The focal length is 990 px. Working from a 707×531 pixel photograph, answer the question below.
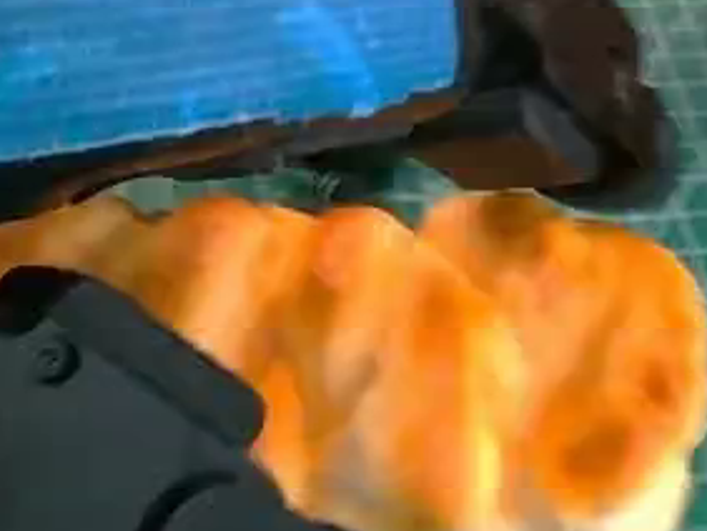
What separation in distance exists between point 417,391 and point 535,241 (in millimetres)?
31

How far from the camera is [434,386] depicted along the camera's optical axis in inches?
5.25

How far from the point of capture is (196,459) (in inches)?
3.49

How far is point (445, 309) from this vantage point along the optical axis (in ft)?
0.45

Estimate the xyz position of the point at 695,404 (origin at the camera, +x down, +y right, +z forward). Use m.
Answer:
(0.019, 0.048, 0.133)

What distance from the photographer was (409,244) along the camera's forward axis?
14.6 cm

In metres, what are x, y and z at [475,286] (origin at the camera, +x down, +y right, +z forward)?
(0.003, 0.018, 0.143)

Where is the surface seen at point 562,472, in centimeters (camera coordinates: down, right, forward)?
(2.8, 2.8, 13.1)

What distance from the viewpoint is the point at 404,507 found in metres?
0.13

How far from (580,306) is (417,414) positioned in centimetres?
2.9

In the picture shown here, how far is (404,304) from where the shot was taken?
13.9 centimetres

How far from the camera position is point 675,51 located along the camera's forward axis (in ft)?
0.75

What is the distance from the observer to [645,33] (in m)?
0.23

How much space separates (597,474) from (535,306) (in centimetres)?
2.6

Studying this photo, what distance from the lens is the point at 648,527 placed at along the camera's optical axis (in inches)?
5.10
